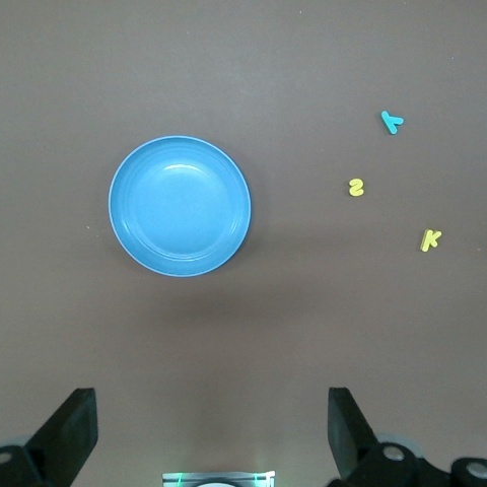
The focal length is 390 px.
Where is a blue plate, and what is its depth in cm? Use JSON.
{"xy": [181, 207], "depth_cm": 56.4}
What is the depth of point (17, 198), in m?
0.57
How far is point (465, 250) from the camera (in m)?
0.59
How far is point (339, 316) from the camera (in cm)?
61.3
